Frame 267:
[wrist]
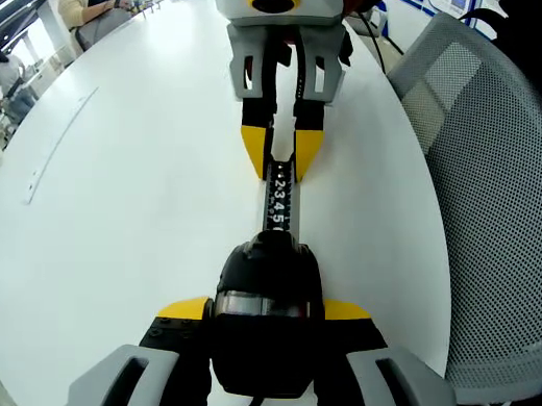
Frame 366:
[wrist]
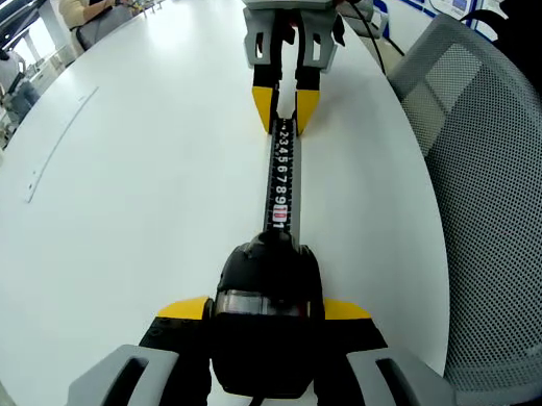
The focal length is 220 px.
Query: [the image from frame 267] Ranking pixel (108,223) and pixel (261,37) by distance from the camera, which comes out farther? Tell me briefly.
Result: When pixel (108,223) and pixel (261,37) are compared by camera distance, the farther is pixel (108,223).
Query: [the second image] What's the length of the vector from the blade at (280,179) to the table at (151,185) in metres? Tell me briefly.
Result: The distance from the blade at (280,179) to the table at (151,185) is 0.13 meters.
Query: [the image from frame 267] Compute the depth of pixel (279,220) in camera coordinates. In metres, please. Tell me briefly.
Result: Pixel (279,220) has a depth from the camera of 0.18 meters.
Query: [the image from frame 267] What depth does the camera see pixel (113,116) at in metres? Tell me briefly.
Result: Pixel (113,116) is at a depth of 0.27 meters.
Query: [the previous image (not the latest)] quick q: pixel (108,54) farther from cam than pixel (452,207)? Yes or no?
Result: Yes.
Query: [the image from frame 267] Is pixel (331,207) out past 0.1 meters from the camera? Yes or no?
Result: Yes.
